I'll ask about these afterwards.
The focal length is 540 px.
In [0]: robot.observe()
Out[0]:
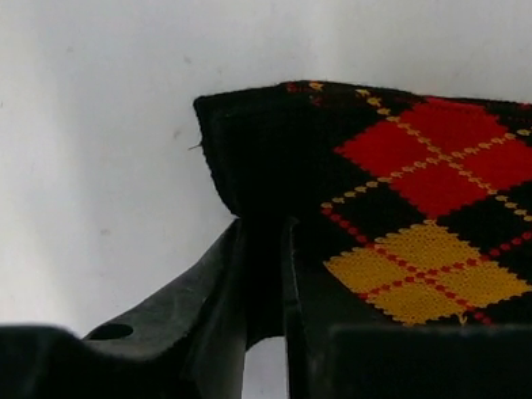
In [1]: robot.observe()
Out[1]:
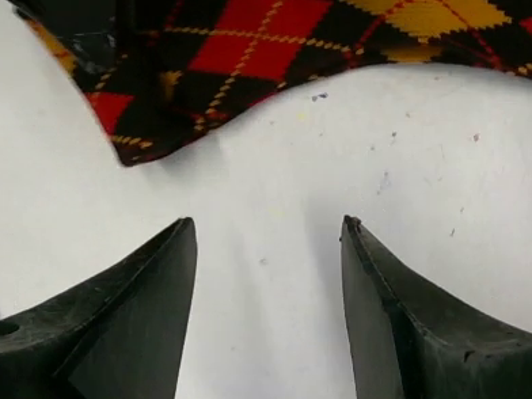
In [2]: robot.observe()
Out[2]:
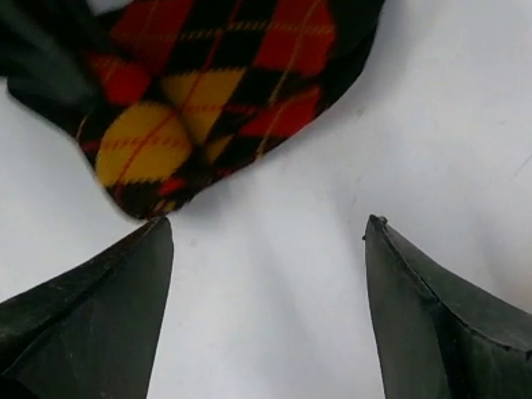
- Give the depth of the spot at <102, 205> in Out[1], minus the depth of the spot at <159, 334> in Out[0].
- 0.167 m
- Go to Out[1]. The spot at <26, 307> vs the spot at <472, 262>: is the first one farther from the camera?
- yes
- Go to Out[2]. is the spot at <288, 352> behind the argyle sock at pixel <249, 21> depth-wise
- yes
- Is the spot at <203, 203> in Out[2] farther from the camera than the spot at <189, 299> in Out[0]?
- yes
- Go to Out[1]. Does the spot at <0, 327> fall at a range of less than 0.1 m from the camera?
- yes
